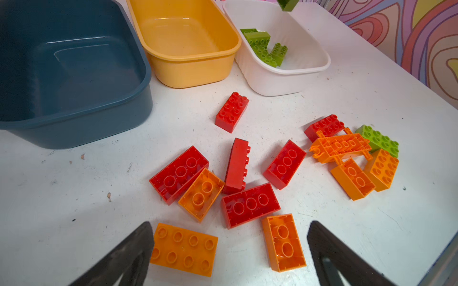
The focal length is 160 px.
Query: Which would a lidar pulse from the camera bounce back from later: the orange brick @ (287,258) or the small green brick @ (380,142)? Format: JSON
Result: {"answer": "the small green brick"}
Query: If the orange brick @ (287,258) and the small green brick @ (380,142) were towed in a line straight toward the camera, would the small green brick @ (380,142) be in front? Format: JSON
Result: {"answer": "no"}
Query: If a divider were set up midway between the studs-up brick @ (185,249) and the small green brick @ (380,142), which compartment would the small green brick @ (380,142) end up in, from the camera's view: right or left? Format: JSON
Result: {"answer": "right"}
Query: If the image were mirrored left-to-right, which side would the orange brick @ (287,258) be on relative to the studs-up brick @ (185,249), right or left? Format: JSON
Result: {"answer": "left"}
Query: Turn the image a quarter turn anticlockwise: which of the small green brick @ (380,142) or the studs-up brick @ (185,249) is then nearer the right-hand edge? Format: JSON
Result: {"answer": "the studs-up brick"}
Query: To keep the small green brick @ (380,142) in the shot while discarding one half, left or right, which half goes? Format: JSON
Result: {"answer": "left"}
